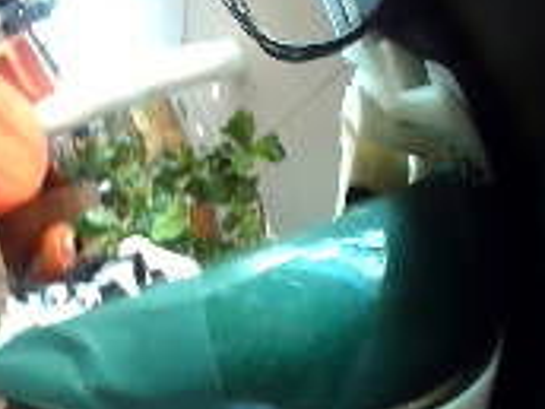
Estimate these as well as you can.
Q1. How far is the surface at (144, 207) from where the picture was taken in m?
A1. 1.10 m.

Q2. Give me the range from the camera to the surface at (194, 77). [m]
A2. 3.17 m.

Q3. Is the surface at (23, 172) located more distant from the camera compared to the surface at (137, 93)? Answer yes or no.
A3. No.

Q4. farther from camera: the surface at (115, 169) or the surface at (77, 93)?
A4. The surface at (77, 93).

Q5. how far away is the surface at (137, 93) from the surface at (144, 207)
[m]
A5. 2.48 m.

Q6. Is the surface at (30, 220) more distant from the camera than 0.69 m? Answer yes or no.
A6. Yes.

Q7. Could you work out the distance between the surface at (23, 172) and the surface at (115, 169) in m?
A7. 0.95 m.

